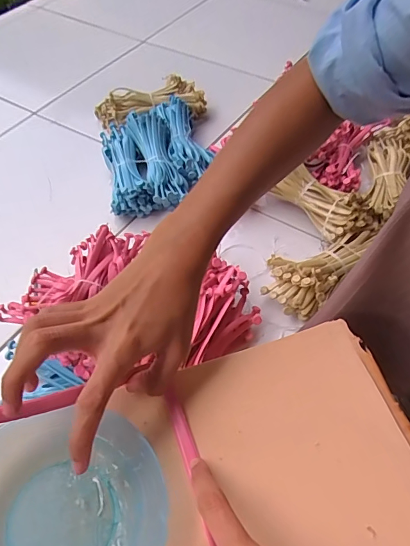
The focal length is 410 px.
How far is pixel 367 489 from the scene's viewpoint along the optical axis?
25.7 centimetres

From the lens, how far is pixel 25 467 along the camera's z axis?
0.253 meters

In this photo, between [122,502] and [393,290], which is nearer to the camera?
[122,502]

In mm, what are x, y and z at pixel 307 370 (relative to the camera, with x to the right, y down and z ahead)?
(75, 73, 305)

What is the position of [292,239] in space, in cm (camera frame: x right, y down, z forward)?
(14.4, -5.3, 69.6)

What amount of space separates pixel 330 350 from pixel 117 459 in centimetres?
17.1

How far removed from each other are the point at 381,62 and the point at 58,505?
35.3 cm

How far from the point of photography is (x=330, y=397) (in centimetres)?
29.3

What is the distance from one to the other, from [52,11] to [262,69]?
71.9 cm

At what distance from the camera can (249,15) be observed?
1.379 meters

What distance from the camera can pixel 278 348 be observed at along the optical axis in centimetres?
31.5

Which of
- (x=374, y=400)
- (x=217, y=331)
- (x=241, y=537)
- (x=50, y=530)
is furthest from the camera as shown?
(x=217, y=331)

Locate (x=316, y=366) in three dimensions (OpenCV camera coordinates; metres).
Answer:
(0.082, 0.070, 0.306)

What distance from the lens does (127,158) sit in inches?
29.00

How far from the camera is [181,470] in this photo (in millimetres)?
266

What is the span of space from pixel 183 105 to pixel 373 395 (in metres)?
0.676

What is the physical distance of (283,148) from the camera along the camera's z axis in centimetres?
32.2

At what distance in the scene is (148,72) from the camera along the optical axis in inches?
45.79

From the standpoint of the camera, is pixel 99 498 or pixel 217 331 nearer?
pixel 99 498

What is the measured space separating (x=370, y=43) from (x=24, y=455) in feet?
1.146

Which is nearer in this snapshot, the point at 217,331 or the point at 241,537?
the point at 241,537

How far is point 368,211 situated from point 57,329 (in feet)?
1.960

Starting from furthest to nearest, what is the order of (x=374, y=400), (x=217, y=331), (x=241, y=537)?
(x=217, y=331), (x=374, y=400), (x=241, y=537)
